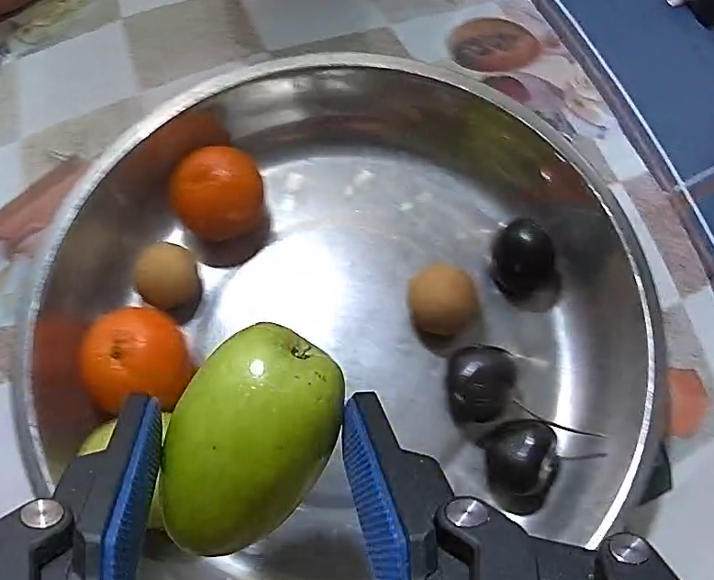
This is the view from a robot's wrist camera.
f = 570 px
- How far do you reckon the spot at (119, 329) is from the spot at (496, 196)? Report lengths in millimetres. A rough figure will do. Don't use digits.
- One hundred fifty-eight millimetres.
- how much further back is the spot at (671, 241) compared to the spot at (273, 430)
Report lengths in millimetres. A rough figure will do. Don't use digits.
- One hundred twenty-five millimetres.
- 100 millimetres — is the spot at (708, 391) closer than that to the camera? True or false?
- False.
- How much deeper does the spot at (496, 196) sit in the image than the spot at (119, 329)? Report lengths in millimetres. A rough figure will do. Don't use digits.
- Fifty-three millimetres.
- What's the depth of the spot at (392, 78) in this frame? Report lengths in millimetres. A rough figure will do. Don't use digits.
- Two hundred twenty-one millimetres.
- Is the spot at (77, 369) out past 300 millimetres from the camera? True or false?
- False.
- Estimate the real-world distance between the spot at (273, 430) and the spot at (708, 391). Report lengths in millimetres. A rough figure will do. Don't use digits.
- Two hundred one millimetres.
